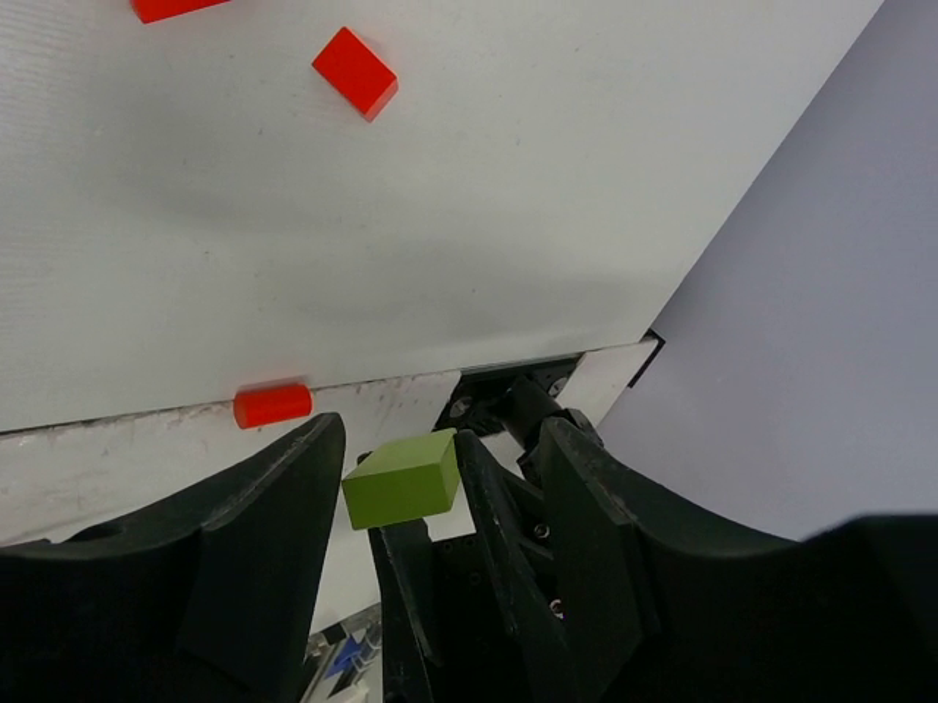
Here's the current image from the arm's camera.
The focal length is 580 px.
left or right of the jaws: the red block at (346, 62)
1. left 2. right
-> 1
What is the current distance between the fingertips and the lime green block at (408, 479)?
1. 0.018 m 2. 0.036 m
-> 1
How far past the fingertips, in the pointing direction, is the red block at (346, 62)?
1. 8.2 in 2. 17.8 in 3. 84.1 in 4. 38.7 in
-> 1
